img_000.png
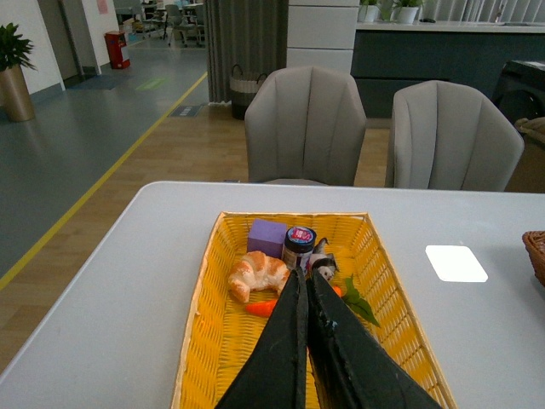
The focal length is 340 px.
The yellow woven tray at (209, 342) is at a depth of 423 mm.
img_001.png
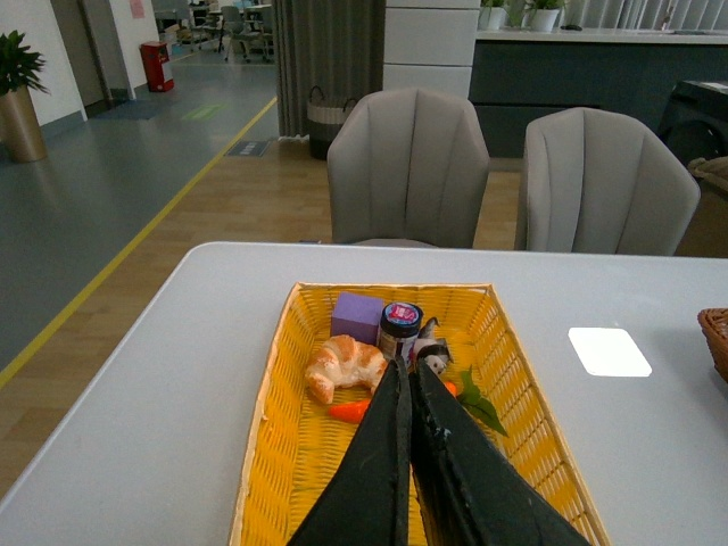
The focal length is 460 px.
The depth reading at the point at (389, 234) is 1303 mm.
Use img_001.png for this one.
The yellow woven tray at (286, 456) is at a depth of 434 mm.
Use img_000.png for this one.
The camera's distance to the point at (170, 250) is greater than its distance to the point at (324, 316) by 566 mm.
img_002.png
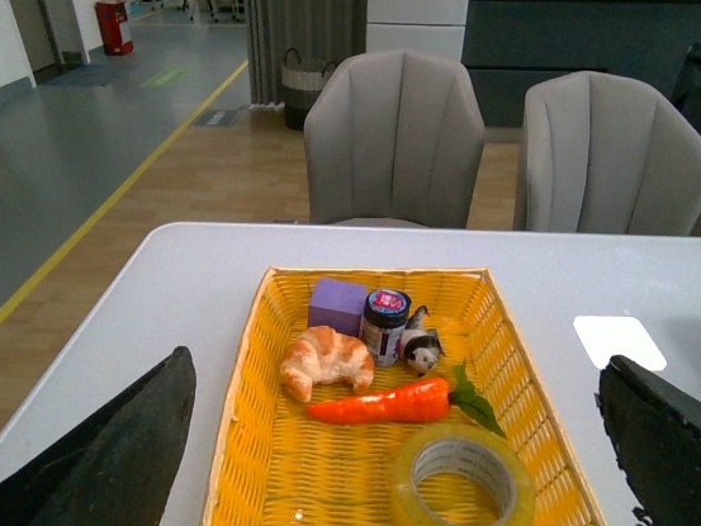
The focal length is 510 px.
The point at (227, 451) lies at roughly 390 mm from the camera.
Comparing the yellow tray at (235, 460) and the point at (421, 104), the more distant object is the point at (421, 104).
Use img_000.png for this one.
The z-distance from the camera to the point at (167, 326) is 491 mm.
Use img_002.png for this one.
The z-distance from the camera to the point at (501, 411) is 498 mm.
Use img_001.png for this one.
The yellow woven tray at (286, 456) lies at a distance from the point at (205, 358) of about 223 mm.
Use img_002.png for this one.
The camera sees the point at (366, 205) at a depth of 1290 mm.
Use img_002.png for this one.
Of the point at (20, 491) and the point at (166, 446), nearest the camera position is the point at (20, 491).
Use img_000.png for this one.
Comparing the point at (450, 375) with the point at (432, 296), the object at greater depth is the point at (432, 296).
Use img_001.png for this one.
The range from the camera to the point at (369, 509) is 60 mm.
